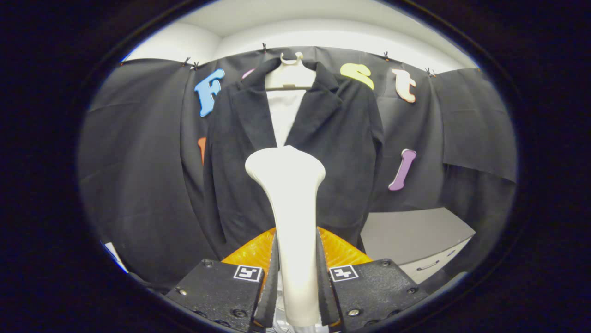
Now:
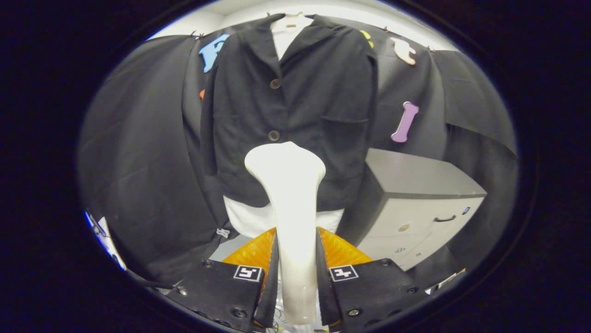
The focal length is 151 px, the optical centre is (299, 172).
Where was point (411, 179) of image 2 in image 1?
[400, 252]
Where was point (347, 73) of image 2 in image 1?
[351, 169]
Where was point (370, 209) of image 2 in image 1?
hidden
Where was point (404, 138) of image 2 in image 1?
[401, 185]
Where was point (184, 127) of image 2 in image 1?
[185, 175]
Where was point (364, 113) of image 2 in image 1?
[364, 209]
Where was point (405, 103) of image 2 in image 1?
[404, 152]
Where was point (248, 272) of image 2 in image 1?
on the gripper
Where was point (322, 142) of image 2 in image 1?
hidden
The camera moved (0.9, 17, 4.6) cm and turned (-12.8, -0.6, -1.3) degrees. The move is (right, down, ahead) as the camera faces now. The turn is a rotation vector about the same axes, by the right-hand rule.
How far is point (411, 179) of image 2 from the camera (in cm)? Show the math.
Match in image 1: (400, 252)
Lens distortion: too large to triangulate
Depth ≈ 29.2 cm
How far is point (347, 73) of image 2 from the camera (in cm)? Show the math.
Match in image 1: (351, 169)
Lens distortion: too large to triangulate
Depth ≈ 24.1 cm
